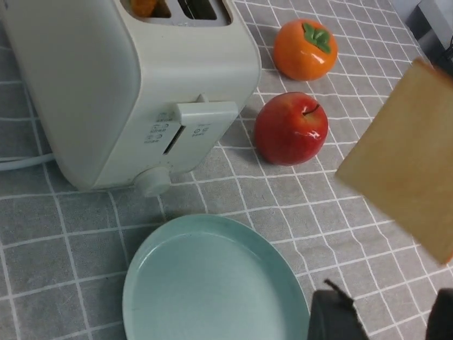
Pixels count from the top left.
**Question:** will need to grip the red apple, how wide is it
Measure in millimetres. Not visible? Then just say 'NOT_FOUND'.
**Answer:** I'd say 82 millimetres.

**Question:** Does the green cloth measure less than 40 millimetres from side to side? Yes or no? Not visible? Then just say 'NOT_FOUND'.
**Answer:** NOT_FOUND

